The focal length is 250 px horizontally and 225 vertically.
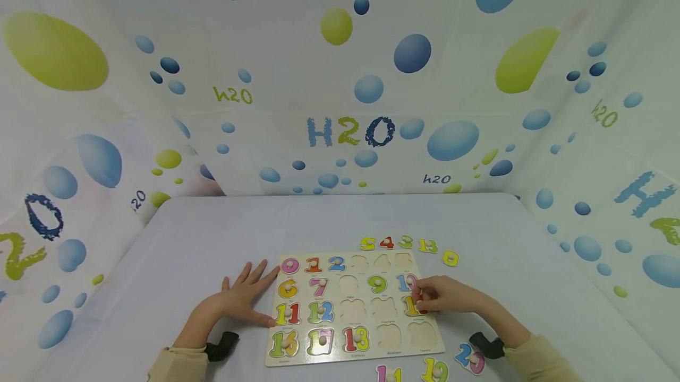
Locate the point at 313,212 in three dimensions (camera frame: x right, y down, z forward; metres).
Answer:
(-0.093, 0.066, 0.688)

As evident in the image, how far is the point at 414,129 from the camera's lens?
0.59 metres

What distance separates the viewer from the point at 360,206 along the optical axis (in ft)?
2.32

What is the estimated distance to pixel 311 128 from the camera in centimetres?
56.0

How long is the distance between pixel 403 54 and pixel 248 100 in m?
0.32

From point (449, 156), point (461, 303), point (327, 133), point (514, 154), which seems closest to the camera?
point (461, 303)

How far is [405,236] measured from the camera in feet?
2.00

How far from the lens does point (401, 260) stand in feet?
1.85

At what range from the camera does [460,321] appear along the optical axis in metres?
0.46

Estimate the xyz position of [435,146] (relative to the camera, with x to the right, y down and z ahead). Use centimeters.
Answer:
(22.1, -12.2, 63.6)

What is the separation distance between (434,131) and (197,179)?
2.088 feet

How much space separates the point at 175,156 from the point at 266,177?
22.5 cm

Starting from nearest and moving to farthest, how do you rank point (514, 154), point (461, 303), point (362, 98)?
point (461, 303), point (362, 98), point (514, 154)

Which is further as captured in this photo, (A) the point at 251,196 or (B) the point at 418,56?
(A) the point at 251,196

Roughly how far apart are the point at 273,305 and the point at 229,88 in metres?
0.47

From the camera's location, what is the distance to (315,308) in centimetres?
47.2

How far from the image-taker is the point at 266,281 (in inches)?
19.30

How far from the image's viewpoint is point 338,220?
66.1 cm

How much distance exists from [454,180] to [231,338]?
684 millimetres

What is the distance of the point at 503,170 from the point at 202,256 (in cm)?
84.3

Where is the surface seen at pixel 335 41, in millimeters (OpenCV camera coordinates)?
(-21, -280, 431)

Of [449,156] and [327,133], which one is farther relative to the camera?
[449,156]

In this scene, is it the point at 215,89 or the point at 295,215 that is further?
the point at 295,215
